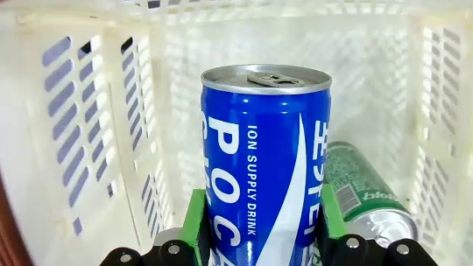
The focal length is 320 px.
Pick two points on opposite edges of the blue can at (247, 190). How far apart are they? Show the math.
Real size ≈ 4.5 cm
Opposite edges: (207, 190), (321, 190)
Size in the image = 321 - 207 = 114 px
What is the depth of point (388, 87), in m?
0.270
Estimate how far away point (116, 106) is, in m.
0.188
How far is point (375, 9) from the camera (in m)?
0.230
